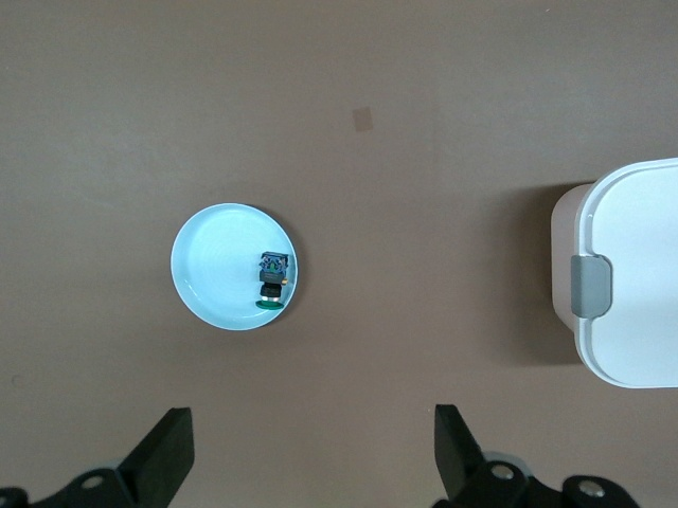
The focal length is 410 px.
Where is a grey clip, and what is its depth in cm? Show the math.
Pixel: (591, 286)
Opposite edges: (591, 255), (591, 319)
Apparent span = 319 - 255 = 64 px
Physical span ≈ 6.6 cm
Depth = focal length × physical span / apparent span = 410 × 6.6 / 64 = 42.3 cm
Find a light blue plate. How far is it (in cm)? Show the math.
Pixel: (212, 265)
Opposite edges: (171, 267), (298, 267)
Apparent span = 298 - 171 = 127 px
Physical span ≈ 18.7 cm
Depth = focal length × physical span / apparent span = 410 × 18.7 / 127 = 60.4 cm
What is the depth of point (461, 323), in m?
0.59
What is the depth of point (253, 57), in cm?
55.5
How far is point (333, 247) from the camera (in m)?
0.59
